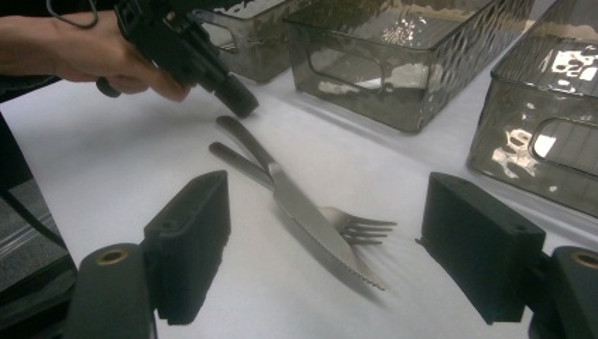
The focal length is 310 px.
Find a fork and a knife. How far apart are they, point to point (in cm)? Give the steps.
Fork: at (357, 229), depth ≈ 20.7 cm
Knife: at (295, 204), depth ≈ 22.0 cm
Gap across the image ≈ 4.5 cm
Depth gap = 22.0 - 20.7 = 1.3 cm
Distance = √(gap across the image² + depth gap²) = √(4.5² + 1.3²) = 4.7 cm
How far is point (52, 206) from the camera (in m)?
0.263
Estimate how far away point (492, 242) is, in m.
0.073
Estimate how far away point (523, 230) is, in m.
0.069
